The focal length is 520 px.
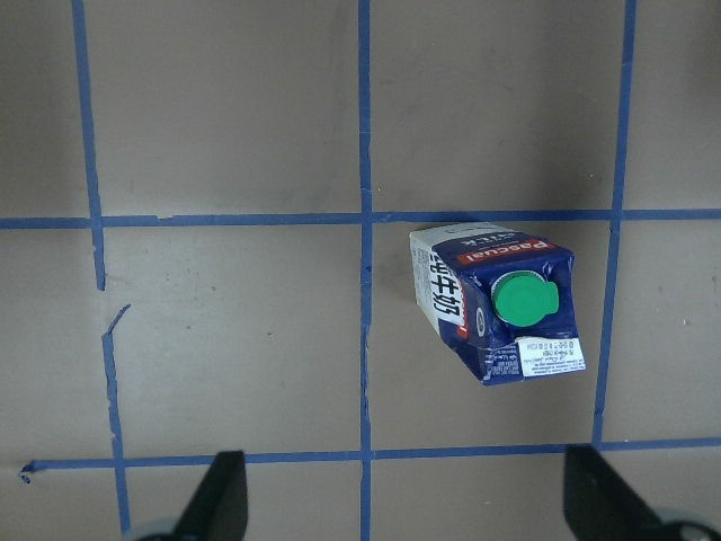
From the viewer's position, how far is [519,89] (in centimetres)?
47.0

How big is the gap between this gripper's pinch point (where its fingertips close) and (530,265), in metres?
0.185

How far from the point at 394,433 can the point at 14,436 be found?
37.5 centimetres

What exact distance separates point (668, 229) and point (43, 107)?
585mm

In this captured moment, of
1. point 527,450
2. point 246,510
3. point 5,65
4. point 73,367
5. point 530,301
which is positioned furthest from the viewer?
point 527,450

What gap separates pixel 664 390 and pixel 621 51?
33.7 centimetres

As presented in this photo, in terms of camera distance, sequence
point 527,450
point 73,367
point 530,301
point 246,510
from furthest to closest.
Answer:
point 527,450 > point 73,367 > point 530,301 > point 246,510

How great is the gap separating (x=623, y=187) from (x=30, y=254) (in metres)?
0.554

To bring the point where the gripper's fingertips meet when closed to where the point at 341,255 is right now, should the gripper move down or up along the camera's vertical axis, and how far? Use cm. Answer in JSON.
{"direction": "up", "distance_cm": 7.1}

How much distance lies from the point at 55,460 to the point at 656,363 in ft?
2.001

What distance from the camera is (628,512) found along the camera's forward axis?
11.1cm

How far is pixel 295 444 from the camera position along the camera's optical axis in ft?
1.717

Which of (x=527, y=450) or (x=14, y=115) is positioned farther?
(x=527, y=450)

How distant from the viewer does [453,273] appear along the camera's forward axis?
0.326 metres

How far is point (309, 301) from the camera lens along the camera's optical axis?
49.7 cm

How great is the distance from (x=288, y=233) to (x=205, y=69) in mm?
160

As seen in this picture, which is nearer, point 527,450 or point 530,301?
point 530,301

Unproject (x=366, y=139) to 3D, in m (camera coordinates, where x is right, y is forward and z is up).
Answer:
(-0.001, 0.472, 0.116)

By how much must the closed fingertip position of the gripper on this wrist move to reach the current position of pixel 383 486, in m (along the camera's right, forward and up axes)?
(0.006, 0.377, -0.166)

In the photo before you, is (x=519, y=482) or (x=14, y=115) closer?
(x=14, y=115)

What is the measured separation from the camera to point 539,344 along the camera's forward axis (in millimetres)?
312

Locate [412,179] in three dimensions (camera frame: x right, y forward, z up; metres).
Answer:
(0.042, 0.480, 0.080)

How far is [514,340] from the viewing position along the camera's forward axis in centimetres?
31.1

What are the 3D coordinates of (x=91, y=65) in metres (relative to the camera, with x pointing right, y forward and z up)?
(-0.238, 0.448, 0.174)

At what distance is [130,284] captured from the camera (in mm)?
485

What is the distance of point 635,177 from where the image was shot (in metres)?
0.491

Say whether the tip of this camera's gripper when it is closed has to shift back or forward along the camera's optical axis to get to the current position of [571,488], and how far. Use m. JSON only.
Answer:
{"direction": "back", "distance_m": 0.020}
